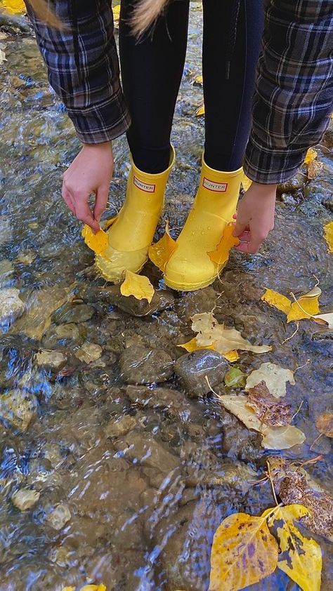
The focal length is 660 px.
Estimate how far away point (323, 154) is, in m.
1.615
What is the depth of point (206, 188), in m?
1.238
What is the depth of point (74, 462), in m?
1.022
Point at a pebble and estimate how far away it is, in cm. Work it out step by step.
Location: (199, 370)
Endpoints: (178, 379), (227, 361)
Apparent span = √((227 - 178)² + (379 - 361)²) = 52 px
Real span ≈ 8.5 cm
Distance = focal length × real span / apparent span = 660 × 8.5 / 52 = 107.9 cm
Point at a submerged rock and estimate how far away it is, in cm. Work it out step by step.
Location: (134, 303)
Endpoints: (90, 295), (171, 305)
Apparent span = √((171 - 90)² + (305 - 295)²) = 82 px
Real span ≈ 15.1 cm
Distance = focal length × real span / apparent span = 660 × 15.1 / 82 = 121.5 cm
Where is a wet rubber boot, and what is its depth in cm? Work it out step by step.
Location: (135, 224)
Endpoints: (111, 280), (171, 147)
Apparent span = √((171 - 111)² + (280 - 147)²) = 146 px
Real span ≈ 28.0 cm
Distance = focal length × real span / apparent span = 660 × 28.0 / 146 = 126.6 cm
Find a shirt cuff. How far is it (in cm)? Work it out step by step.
Location: (101, 119)
Endpoints: (75, 129), (128, 110)
Apparent span = √((128 - 75)² + (129 - 110)²) = 56 px
Real span ≈ 8.9 cm
Distance = focal length × real span / apparent span = 660 × 8.9 / 56 = 104.9 cm
